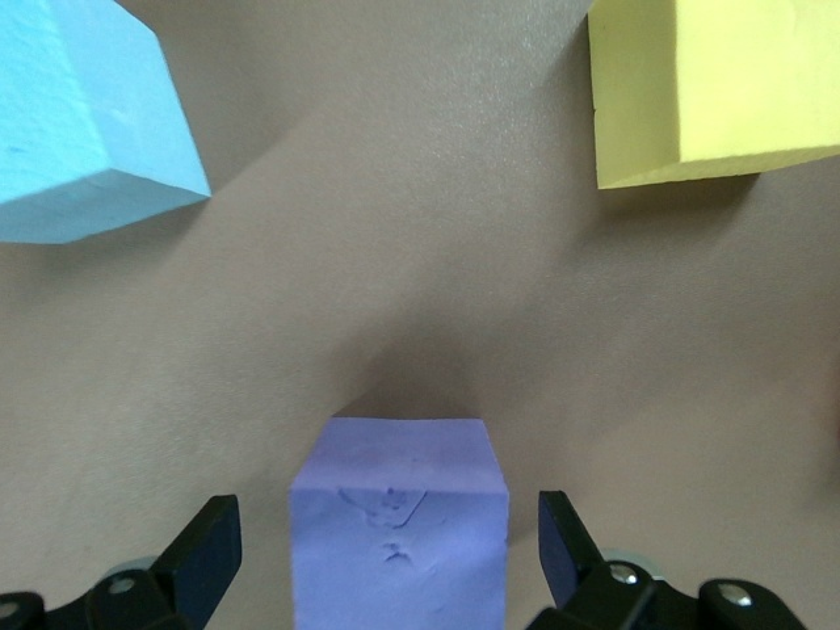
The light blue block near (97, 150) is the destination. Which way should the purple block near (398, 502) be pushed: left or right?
left

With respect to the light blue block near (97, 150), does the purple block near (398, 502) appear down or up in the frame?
down

